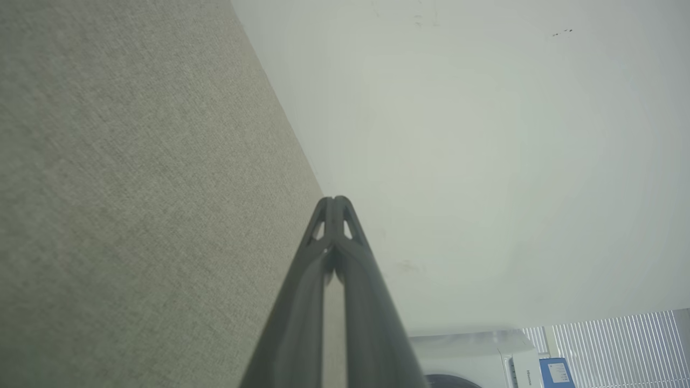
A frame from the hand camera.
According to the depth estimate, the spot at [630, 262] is 75.8 cm from the camera.
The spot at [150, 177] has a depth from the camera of 16.5 cm.
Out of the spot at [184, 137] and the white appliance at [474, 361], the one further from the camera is the white appliance at [474, 361].
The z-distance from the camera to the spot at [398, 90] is 57.0 cm.
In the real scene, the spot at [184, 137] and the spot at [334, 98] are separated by 43.3 cm, point to point.
